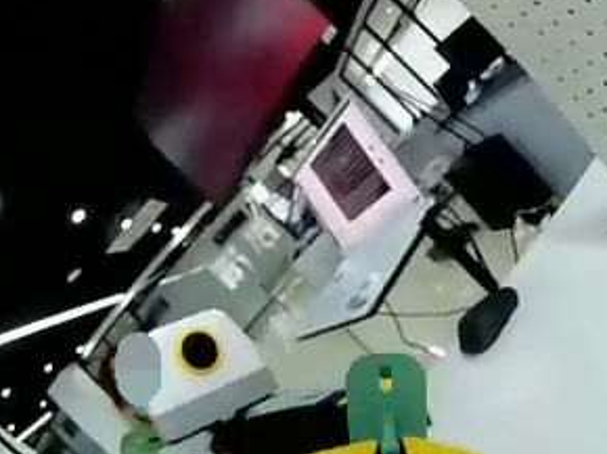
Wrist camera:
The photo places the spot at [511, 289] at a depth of 0.50 metres.
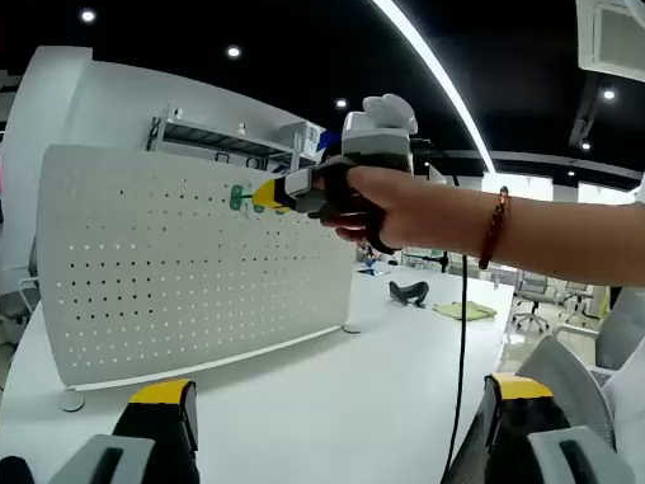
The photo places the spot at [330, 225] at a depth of 0.30 metres.
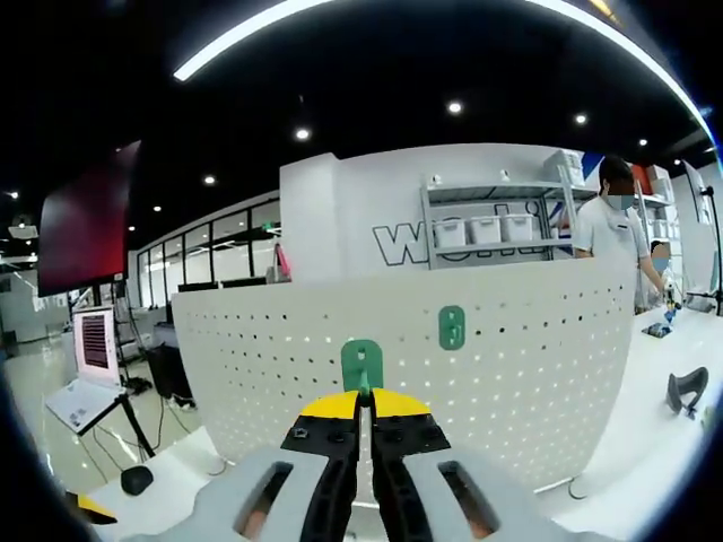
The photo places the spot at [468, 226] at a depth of 2.01 metres.
